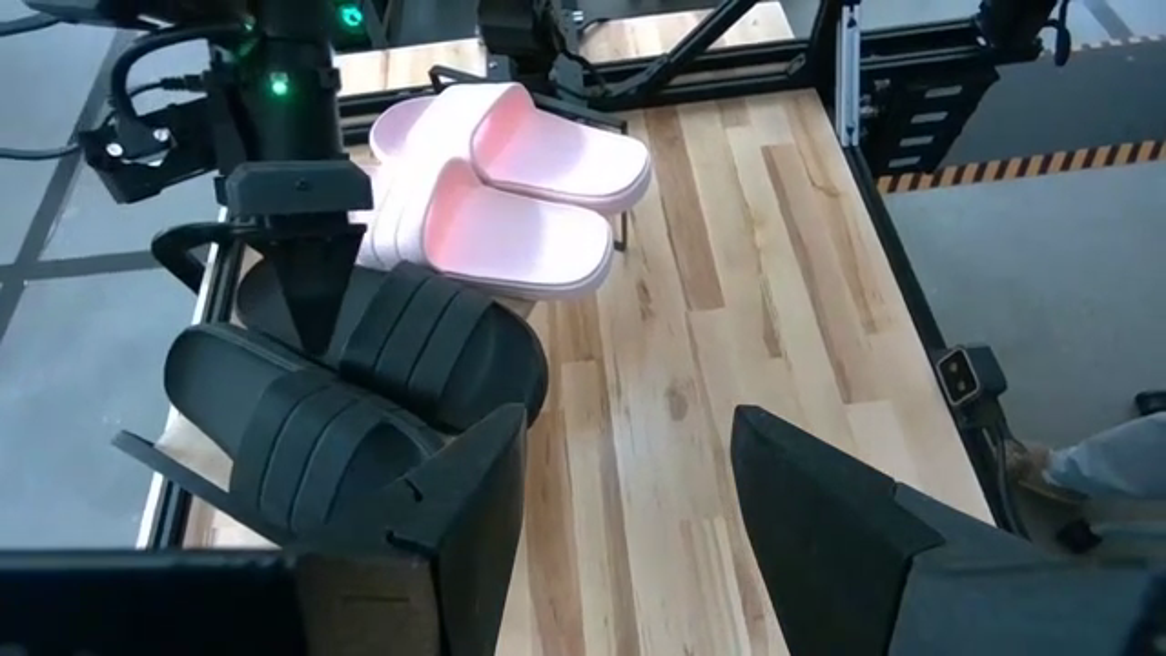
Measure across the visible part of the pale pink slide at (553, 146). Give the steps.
Real span ≈ 24.4 cm
Edge pixels: (386, 110), (650, 168)
Span in the image = √((650 - 386)² + (168 - 110)²) = 270 px
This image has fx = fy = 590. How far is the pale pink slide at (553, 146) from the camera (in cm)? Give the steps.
Depth = focal length · real span / span in the image = 590 · 24.4 / 270 = 53.3 cm
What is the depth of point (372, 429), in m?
0.373
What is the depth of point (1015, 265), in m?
1.703
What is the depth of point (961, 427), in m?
0.553
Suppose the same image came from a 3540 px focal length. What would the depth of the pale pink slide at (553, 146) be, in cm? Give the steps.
Depth = focal length · real span / span in the image = 3540 · 24.4 / 270 = 319.9 cm
